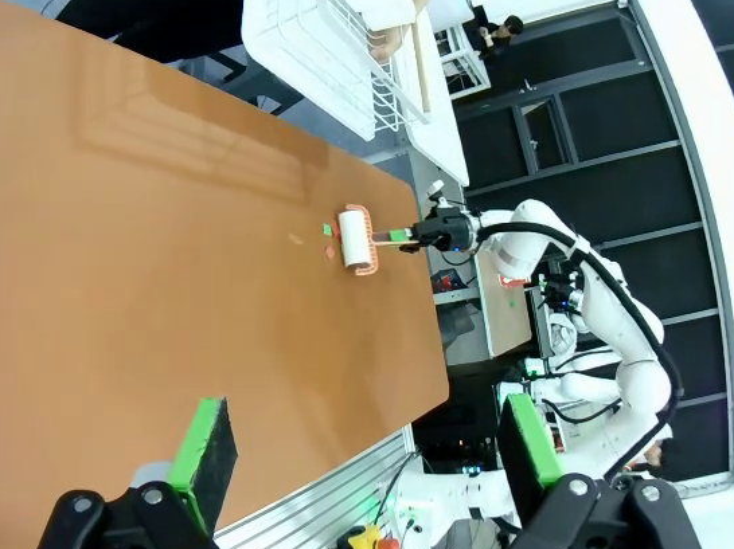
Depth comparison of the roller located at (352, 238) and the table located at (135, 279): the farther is the roller.
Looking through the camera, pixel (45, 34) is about 1.3 feet away.
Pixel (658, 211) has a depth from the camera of 11.4 feet.
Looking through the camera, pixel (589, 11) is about 11.8 feet away.
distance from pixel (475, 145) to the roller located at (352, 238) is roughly 11.6 feet
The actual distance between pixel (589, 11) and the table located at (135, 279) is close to 14.8 feet.
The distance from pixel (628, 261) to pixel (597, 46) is 6.2 feet.
